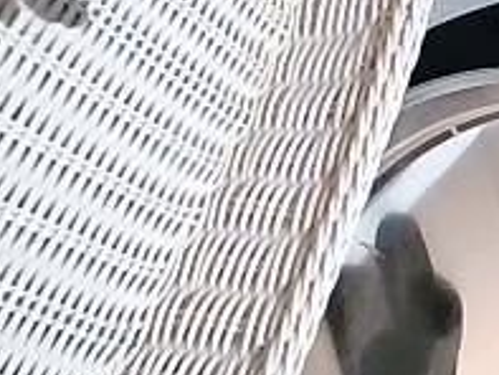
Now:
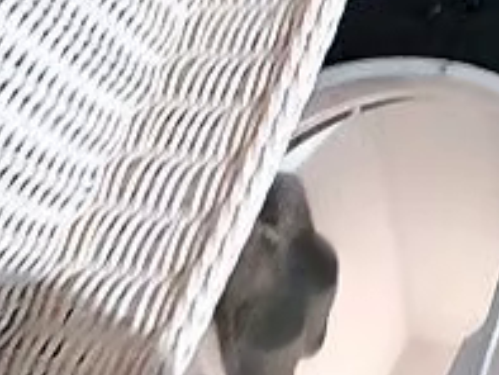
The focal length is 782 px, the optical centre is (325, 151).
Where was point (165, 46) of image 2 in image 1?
[261, 79]
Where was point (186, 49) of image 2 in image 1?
[280, 80]
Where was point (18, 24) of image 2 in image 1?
[126, 65]
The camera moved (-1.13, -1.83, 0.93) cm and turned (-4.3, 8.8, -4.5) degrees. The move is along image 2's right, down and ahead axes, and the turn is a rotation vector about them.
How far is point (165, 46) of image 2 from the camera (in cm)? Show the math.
Match in image 1: (261, 79)
Lens distortion: small
Without the rotation = (261, 79) rotated by (4.3, -8.8, 4.5) degrees = (145, 7)
Shift in y = 7 - 46 = -39 px
Pixels from centre = 7 - 151 = -144 px
Depth = (focal length * move down - pixels from centre * move ahead) / shift = (782 * (-1.83) - (-144) * 0.93) / (-39) = (-1431.06 - (-133.92)) / (-39) = -1297.14 / (-39) = 33.3 cm
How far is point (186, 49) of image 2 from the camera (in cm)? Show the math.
Match in image 1: (280, 80)
Lens distortion: small
Without the rotation = (280, 80) rotated by (4.3, -8.8, 4.5) degrees = (165, 10)
Shift in y = 10 - 49 = -39 px
Pixels from centre = 10 - 151 = -141 px
Depth = (focal length * move down - pixels from centre * move ahead) / shift = (782 * (-1.83) - (-141) * 0.93) / (-39) = (-1431.06 - (-131.13)) / (-39) = -1299.93 / (-39) = 33.3 cm
